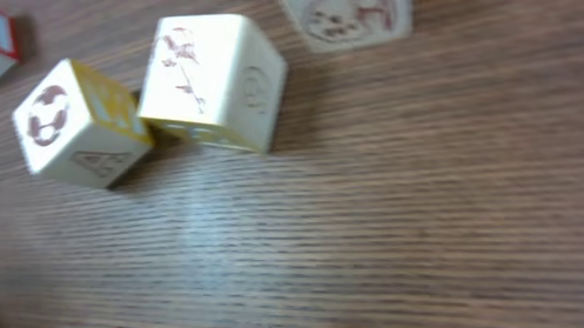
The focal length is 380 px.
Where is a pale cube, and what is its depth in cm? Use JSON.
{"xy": [84, 135], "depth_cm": 12.1}
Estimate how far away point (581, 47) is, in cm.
9.2
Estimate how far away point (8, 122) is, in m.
0.185
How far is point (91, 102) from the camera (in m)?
0.123
